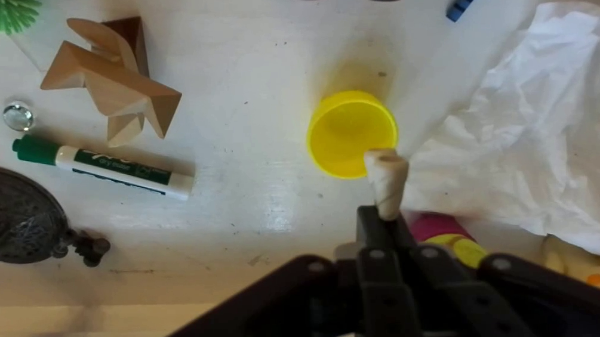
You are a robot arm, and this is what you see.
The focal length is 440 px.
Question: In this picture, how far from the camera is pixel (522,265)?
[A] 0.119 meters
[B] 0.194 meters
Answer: [A] 0.119 meters

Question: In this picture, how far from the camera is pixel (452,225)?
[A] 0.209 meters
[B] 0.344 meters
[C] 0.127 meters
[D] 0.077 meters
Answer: [B] 0.344 meters

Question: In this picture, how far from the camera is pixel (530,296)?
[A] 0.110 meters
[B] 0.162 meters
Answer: [A] 0.110 meters

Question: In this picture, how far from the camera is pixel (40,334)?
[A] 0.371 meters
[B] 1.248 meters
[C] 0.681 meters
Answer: [A] 0.371 meters

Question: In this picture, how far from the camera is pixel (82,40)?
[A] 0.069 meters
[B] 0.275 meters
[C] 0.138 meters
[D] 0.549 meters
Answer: [B] 0.275 meters

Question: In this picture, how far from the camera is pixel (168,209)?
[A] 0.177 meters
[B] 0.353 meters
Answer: [B] 0.353 meters

